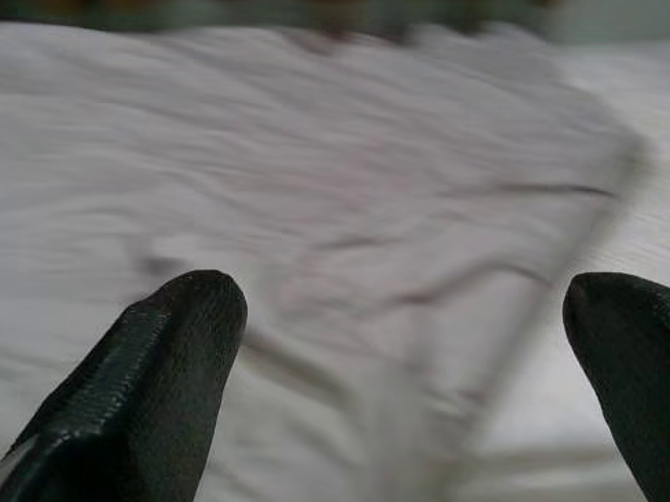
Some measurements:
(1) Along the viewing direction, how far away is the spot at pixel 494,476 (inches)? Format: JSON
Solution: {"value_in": 16.2}
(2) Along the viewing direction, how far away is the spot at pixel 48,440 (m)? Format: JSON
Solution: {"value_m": 0.059}
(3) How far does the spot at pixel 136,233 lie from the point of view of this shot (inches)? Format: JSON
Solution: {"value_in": 22.8}
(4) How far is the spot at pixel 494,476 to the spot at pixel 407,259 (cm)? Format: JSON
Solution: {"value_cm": 19.1}
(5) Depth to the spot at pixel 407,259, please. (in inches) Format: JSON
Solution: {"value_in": 19.5}
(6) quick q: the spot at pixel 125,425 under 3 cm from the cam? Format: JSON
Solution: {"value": false}
